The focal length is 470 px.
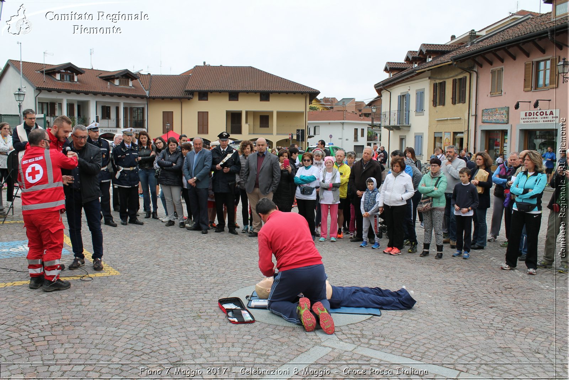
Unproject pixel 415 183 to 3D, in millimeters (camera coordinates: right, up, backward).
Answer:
(2792, 129, -9984)

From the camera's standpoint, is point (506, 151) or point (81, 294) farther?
point (506, 151)

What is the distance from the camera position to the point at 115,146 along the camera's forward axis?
1111 centimetres

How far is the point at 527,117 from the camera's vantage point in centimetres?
2208

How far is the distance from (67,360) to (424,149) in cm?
3209

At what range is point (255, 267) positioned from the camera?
7.52 metres

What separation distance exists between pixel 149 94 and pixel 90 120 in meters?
7.80

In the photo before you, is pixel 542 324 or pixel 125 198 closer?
pixel 542 324

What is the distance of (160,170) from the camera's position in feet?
37.3

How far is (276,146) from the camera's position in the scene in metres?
57.8

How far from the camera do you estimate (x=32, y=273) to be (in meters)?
6.00

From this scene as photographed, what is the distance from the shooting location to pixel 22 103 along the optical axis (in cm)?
4500

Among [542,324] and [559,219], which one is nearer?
[542,324]

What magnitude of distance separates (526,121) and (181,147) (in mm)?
17932

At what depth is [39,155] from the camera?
5852 mm

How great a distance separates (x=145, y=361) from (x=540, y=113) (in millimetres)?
22054

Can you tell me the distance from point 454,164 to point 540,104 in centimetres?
1468

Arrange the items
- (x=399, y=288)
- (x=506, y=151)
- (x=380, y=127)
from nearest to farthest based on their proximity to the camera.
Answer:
(x=399, y=288), (x=506, y=151), (x=380, y=127)

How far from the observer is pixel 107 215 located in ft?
34.8

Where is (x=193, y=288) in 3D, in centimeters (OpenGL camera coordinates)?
(-124, -133, -635)

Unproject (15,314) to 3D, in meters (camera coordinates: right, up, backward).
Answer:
(-2.94, -1.36, -5.13)

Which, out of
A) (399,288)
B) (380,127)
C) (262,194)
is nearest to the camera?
(399,288)

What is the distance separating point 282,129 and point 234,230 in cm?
4745
